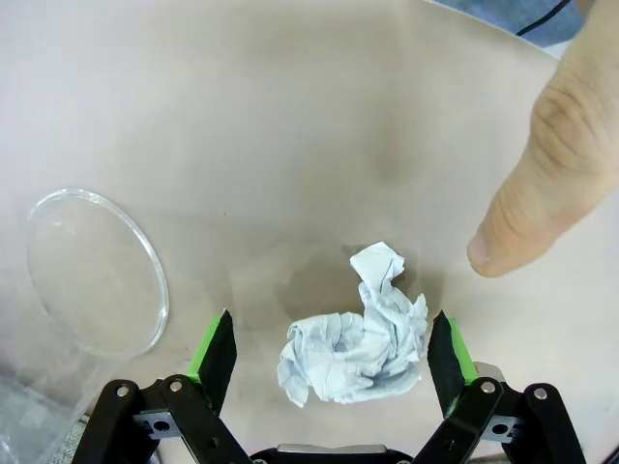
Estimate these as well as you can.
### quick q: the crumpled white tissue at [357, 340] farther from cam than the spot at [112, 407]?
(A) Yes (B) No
A

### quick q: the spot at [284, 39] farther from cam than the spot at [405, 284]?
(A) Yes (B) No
B

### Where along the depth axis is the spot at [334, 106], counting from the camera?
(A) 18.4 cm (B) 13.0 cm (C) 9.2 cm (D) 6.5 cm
B

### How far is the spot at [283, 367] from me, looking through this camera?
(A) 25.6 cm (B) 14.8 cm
B

